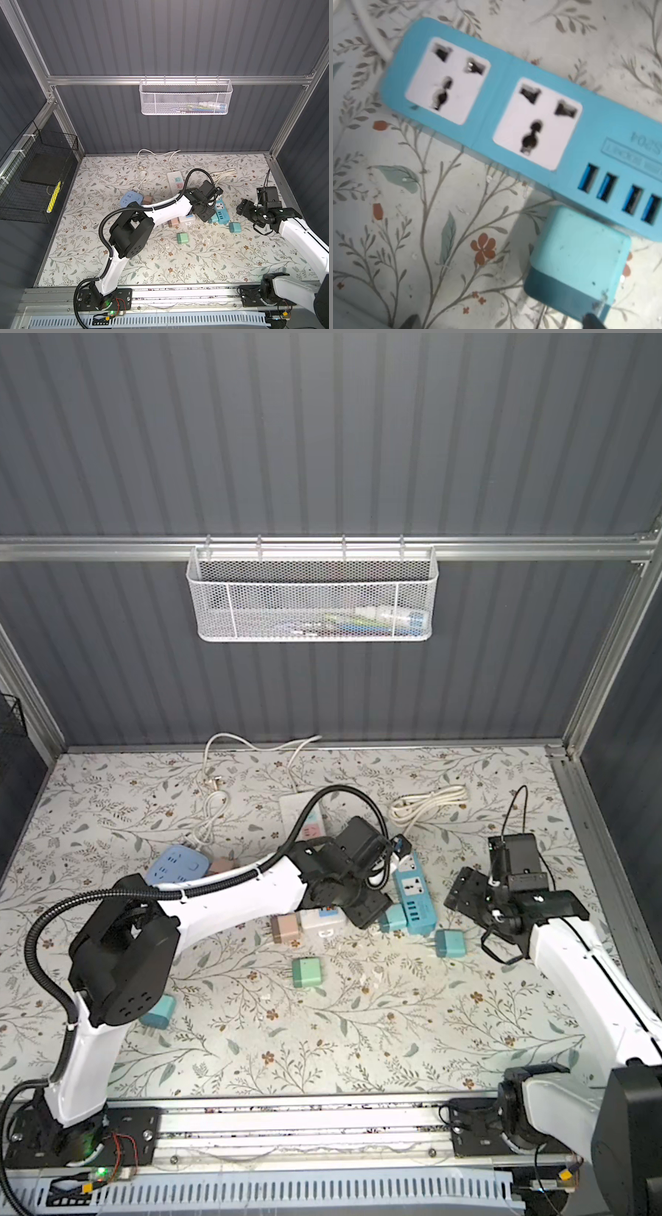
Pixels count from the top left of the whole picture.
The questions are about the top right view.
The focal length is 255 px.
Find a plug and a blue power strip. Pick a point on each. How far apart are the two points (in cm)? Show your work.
Plug: pixel (577, 264), depth: about 12.1 cm
Blue power strip: pixel (542, 130), depth: about 12.3 cm
Offset in the image plane: about 6.2 cm
Depth offset = 12.3 - 12.1 = 0.2 cm
Distance = sqrt(offset in the image plane^2 + depth offset^2) = sqrt(6.2^2 + 0.2^2) = 6.2 cm
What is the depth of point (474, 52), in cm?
12.8
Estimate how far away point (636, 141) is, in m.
0.119
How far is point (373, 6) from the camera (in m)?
0.167
